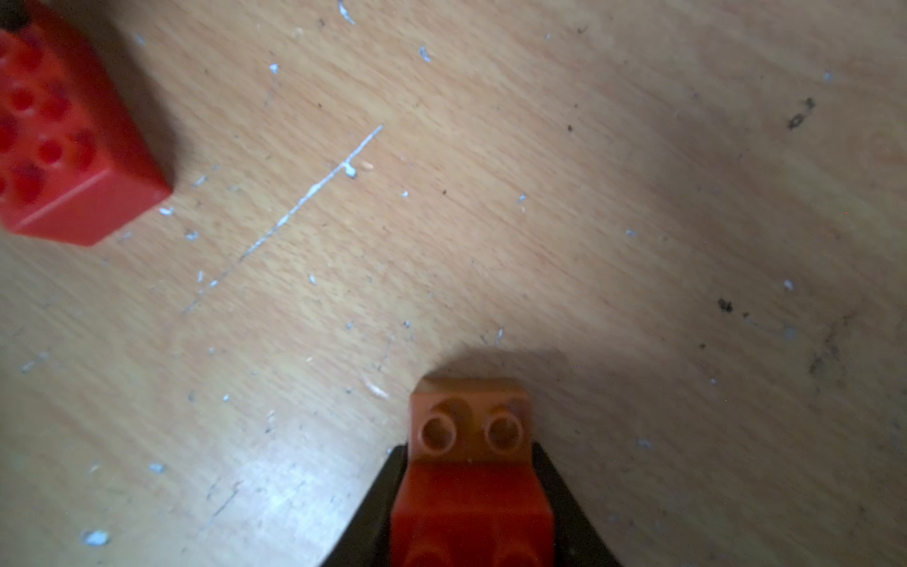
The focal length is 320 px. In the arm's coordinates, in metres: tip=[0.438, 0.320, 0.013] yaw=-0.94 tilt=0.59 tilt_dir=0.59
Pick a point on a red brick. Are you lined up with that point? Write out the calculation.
Red brick: pixel (471, 511)
Where the gripper would land: (460, 461)
Gap right in the image ~ 0.001 m
Gap up in the image ~ 0.003 m
Image right, in the arm's axes = (cos(yaw), sin(yaw)) = (cos(-0.94), sin(-0.94)) = (0.590, -0.808)
Image up, in the arm's axes = (-sin(yaw), cos(yaw)) = (0.808, 0.590)
Move = gap right * image right + gap up * image up = 0.001 * (0.590, -0.808) + 0.003 * (0.808, 0.590) = (0.003, 0.001) m
Target = tip + move = (0.438, 0.320) + (0.003, 0.001) = (0.441, 0.321) m
Length of the move = sqrt(0.003**2 + 0.001**2) = 0.003 m
Lined up (within 0.02 m)? 0.003 < 0.02, so yes
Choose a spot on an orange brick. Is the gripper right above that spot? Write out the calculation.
Orange brick: pixel (469, 422)
Where the gripper would land: (460, 461)
Gap right in the image ~ 0.002 m
Gap up in the image ~ 0.015 m
Image right, in the arm's axes = (cos(yaw), sin(yaw)) = (cos(-0.94), sin(-0.94)) = (0.590, -0.808)
Image up, in the arm's axes = (-sin(yaw), cos(yaw)) = (0.808, 0.590)
Move = gap right * image right + gap up * image up = 0.002 * (0.590, -0.808) + 0.015 * (0.808, 0.590) = (0.013, 0.007) m
Target = tip + move = (0.438, 0.320) + (0.013, 0.007) = (0.451, 0.327) m
Length of the move = sqrt(0.013**2 + 0.007**2) = 0.015 m
Lined up (within 0.02 m)? 0.015 < 0.02, so yes
